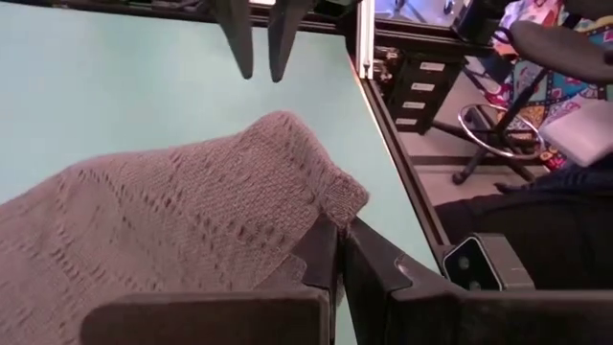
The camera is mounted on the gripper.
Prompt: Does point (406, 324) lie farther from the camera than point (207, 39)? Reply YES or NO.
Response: NO.

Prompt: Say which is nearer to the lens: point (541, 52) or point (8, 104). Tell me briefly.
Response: Point (8, 104), I think.

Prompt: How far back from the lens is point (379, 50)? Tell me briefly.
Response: Its depth is about 54.6 centimetres.

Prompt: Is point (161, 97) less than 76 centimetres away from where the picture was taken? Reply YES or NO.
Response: YES.

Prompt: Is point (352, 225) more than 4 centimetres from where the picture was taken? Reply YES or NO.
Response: YES.

